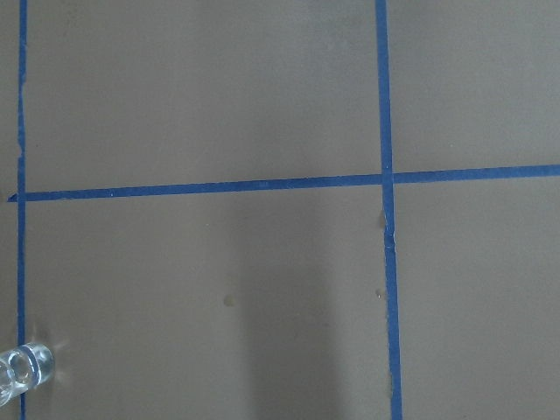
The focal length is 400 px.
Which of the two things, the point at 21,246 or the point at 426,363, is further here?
the point at 21,246

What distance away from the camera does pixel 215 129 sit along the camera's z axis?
420 millimetres

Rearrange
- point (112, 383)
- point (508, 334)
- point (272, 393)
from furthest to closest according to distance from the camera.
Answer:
1. point (112, 383)
2. point (272, 393)
3. point (508, 334)

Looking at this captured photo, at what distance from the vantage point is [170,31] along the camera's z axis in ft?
1.421

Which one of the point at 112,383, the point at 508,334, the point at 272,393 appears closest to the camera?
the point at 508,334

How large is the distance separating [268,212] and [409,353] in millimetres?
190

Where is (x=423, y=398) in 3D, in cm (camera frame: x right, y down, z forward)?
(13.3, 17.7, 37.6)

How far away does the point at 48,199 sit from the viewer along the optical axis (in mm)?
452

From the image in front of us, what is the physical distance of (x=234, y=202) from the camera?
414mm

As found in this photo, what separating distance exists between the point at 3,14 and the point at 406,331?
56.9 centimetres

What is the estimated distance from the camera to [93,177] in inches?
17.43

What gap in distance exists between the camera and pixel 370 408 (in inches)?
15.11

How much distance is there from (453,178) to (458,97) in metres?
0.076

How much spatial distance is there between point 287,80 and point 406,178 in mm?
153

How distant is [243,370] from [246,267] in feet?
0.339

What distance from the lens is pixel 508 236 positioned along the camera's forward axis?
36.9 cm

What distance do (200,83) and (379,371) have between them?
0.339m

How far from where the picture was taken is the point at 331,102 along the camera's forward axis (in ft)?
1.315

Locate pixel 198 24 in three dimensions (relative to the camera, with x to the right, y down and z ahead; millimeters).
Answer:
(-88, -194, 428)

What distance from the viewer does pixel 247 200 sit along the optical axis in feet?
1.352

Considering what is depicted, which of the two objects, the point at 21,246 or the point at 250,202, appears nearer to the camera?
the point at 250,202

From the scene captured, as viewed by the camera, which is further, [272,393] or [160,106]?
[160,106]

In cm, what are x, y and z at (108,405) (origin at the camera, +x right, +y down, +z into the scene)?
(-18.4, 21.0, 43.1)
